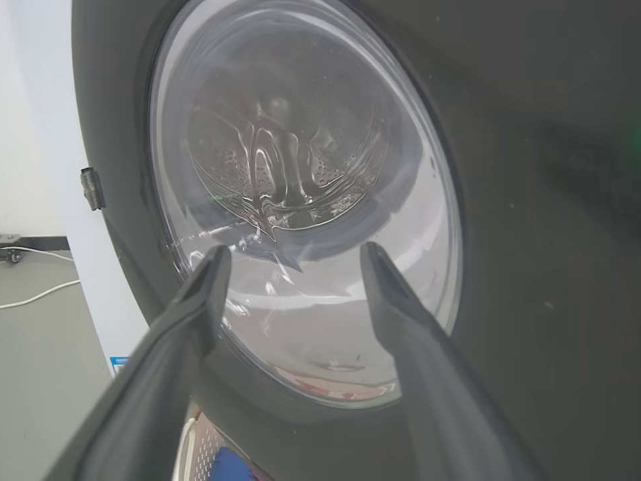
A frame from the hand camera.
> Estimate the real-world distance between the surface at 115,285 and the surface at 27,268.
77.6 cm
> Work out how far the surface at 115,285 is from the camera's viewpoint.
45.7 cm
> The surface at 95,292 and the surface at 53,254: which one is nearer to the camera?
The surface at 95,292
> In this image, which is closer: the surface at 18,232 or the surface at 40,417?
The surface at 40,417
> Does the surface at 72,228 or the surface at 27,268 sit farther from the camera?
The surface at 27,268
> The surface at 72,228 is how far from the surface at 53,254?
82.5 cm
